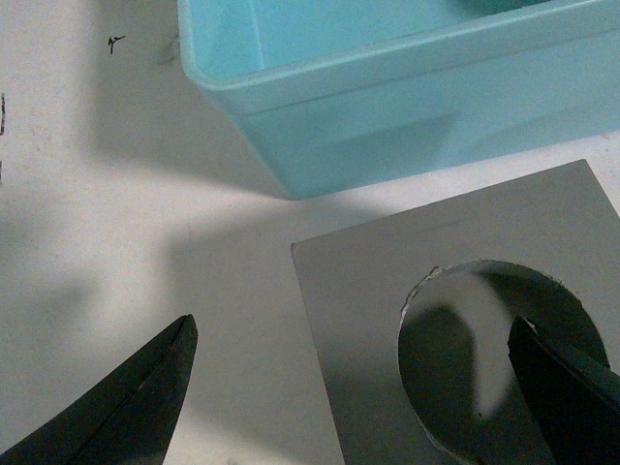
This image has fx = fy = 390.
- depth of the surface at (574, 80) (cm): 13
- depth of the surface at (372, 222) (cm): 11
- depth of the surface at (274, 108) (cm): 12
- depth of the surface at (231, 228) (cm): 21
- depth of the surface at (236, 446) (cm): 17
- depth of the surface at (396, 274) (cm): 10
